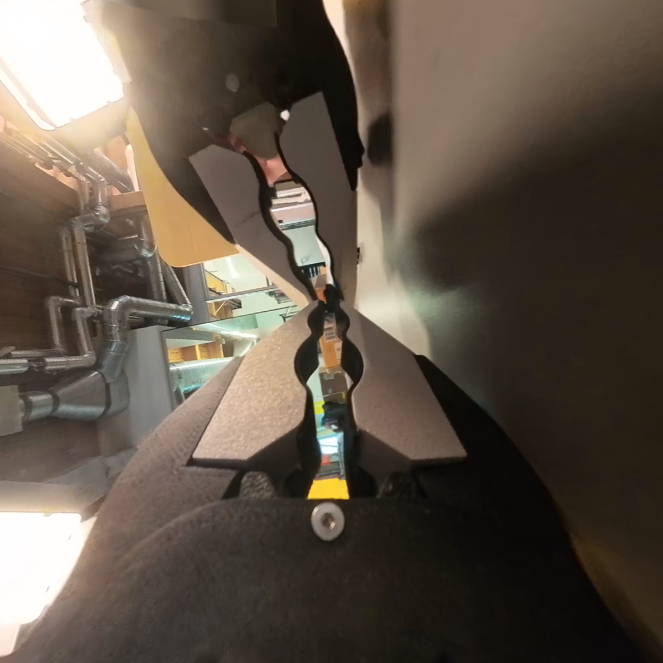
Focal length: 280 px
Quick one: depth of the spot at pixel (83, 381) in m? Reply in plain English. Answer: The depth is 2.4 m.
From where this photo was taken, how far away is the spot at pixel (11, 240) in m? Reply in plain English. Answer: Estimated at 2.3 m.
does the spot at pixel (347, 243) exceed 0.3 m in distance from the camera Answer: no
